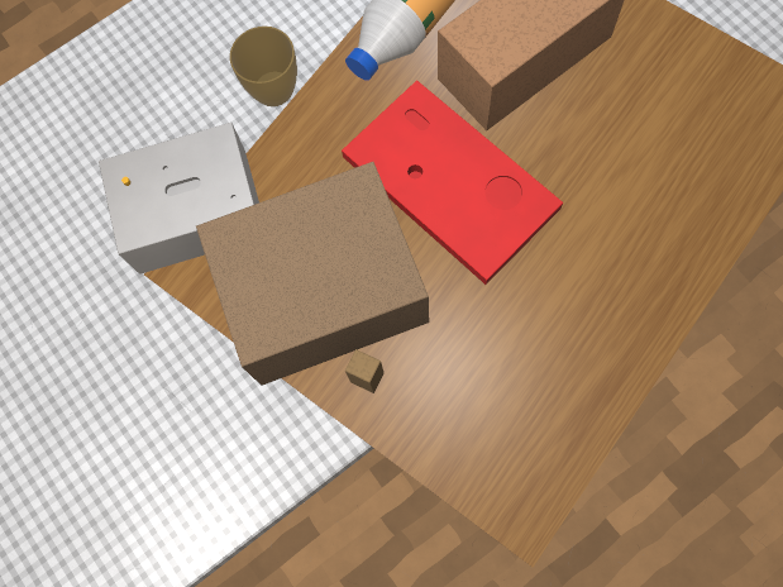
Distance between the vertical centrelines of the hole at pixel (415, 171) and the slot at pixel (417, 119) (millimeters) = 54
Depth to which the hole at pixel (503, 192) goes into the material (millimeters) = 3
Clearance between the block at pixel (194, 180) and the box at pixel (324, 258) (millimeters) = 4
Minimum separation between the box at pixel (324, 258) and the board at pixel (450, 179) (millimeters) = 7
